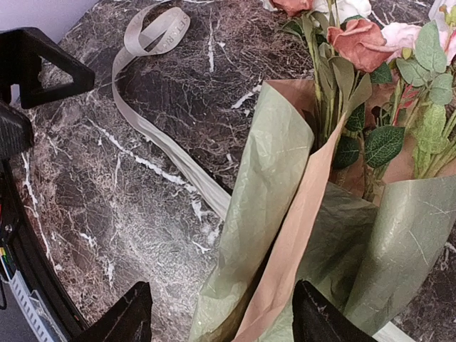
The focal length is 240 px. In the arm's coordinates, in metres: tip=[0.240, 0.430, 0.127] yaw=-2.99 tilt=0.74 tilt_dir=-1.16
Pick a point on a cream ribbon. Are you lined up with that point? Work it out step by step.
Cream ribbon: pixel (172, 24)
Going straight down, the gripper lands at: (238, 278)
Gap right in the picture ≈ -0.089 m
Gap up in the picture ≈ 0.285 m
Picture right, in the arm's axes = (cos(yaw), sin(yaw)) = (cos(-2.99), sin(-2.99)) = (-0.989, -0.151)
Picture up, in the arm's axes = (-sin(yaw), cos(yaw)) = (0.151, -0.989)
Move = gap right × picture right + gap up × picture up = -0.089 × (-0.989, -0.151) + 0.285 × (0.151, -0.989) = (0.131, -0.268) m
Goal = tip + move = (0.240, 0.430) + (0.131, -0.268) = (0.371, 0.162) m
Length of the move = √(0.131² + (-0.268)²) = 0.298 m
Lined up (within 0.02 m)? 0.298 ≥ 0.02, so no
